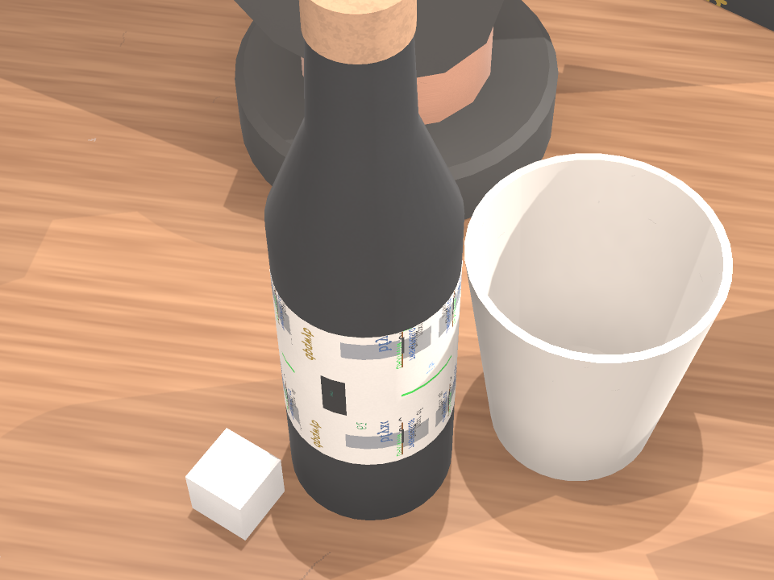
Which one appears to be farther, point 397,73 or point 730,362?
point 730,362

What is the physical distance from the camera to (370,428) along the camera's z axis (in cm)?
48.9

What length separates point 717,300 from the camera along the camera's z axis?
0.48 m

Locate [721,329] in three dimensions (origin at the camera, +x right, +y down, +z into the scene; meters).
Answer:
(0.132, 0.016, 0.589)

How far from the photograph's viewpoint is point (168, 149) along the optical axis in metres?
0.65

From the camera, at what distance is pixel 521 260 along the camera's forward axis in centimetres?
53.9

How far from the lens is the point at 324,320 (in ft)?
1.46

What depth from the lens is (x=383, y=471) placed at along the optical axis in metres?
0.51

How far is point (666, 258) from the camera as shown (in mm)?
527

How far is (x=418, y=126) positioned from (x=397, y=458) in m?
0.14

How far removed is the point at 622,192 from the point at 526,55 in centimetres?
13.1

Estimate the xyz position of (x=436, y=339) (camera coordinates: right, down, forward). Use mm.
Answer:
(15, 15, 465)

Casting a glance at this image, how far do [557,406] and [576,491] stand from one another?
0.06m

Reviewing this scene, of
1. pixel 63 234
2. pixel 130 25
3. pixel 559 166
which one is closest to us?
pixel 559 166

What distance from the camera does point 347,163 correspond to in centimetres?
40.7

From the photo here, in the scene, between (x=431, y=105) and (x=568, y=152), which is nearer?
(x=431, y=105)

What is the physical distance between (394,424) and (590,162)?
114mm
